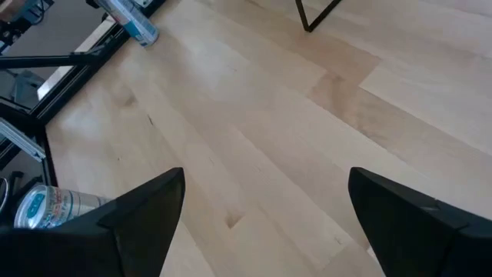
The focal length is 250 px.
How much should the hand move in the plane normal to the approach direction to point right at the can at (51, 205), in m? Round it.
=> Move the gripper 0.21 m to the left and 0.10 m down.
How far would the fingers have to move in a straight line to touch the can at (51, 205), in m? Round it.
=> It's 0.26 m.
